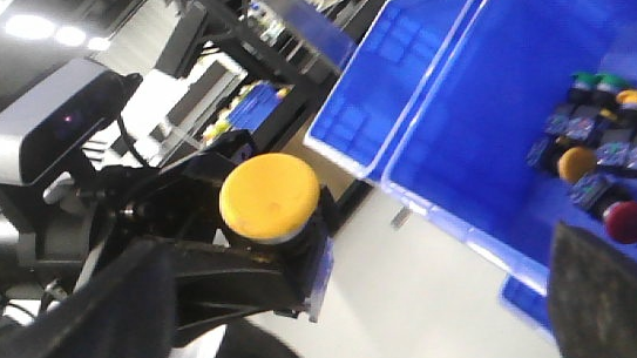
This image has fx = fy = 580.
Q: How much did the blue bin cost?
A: Can't tell from the photo.
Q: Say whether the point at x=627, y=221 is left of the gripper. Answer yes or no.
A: no
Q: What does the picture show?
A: A black robot gripper holds a part with a round yellow-orange cap near blue plastic bins, one of which has similar parts in it.
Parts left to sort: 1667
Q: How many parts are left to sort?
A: There are 1667 parts left to sort.
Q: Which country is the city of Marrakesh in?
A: Marrakesh is in Morocco.
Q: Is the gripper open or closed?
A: It is closed on a part.
